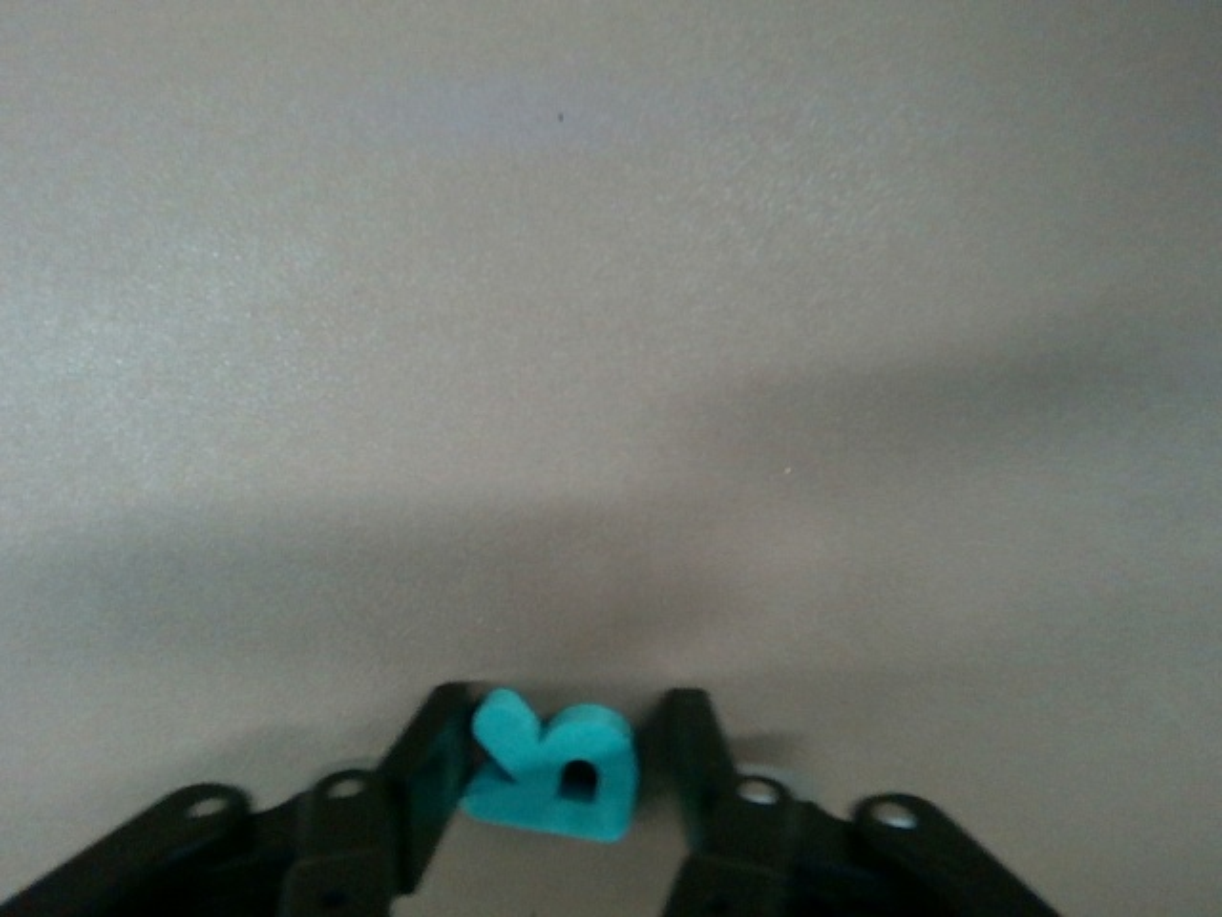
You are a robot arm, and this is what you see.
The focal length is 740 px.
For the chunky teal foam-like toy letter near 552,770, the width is 3 centimetres.
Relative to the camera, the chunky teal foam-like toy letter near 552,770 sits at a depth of 14 centimetres.
